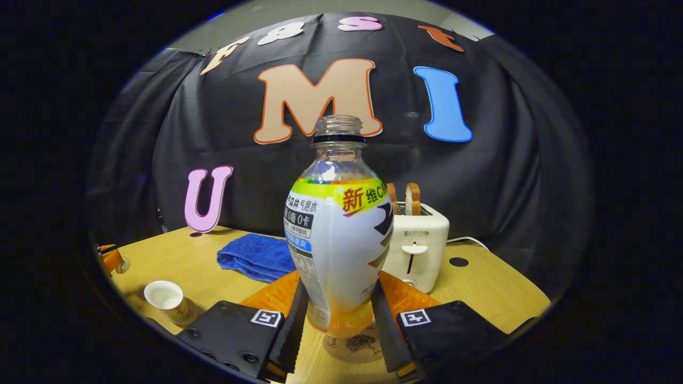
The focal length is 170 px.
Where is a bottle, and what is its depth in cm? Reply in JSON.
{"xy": [338, 207], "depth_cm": 6.2}
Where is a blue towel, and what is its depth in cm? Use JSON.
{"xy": [254, 255], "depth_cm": 27.9}
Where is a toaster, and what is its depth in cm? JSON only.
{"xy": [420, 231], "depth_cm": 18.1}
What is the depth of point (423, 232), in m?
0.180
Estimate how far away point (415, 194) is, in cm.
24.1
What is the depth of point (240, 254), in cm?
26.1
